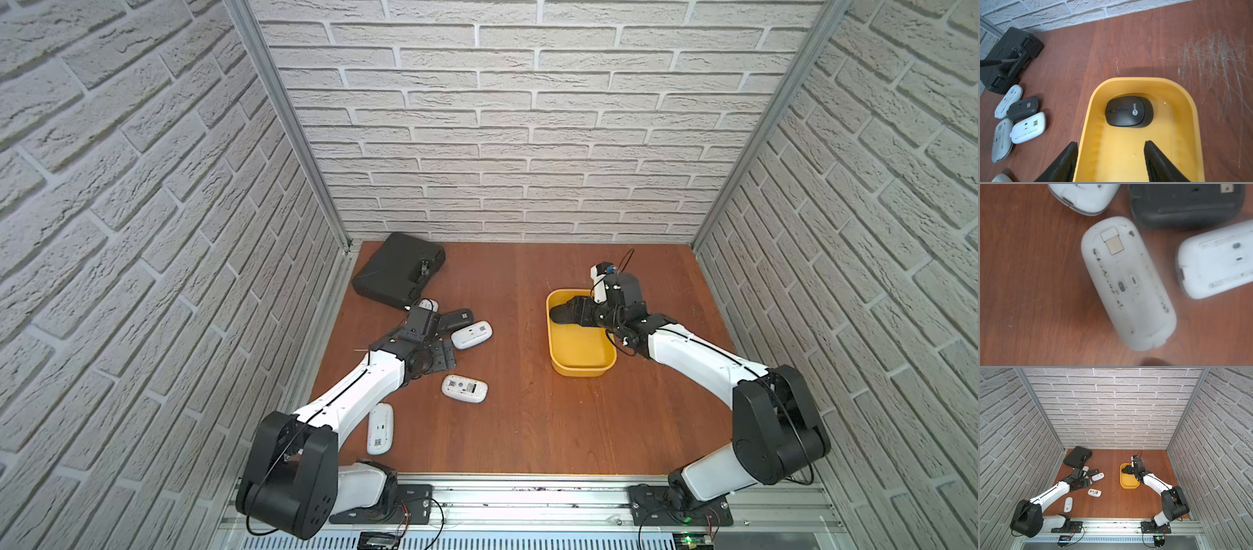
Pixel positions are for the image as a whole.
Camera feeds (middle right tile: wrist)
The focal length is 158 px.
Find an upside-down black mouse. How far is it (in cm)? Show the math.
Position in the image: (1186, 193)
Endpoints: (1128, 196), (1244, 192)
Size in pixels = √((1244 − 1128)² + (196 − 192)²) = 116 px
Physical size ≈ 10.7 cm
Distance from the camera = focal length × physical size ÷ size in pixels = 158 × 10.7 ÷ 116 = 14.6 cm
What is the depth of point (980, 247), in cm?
14.5
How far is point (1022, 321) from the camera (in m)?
0.15
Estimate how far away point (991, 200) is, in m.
0.14
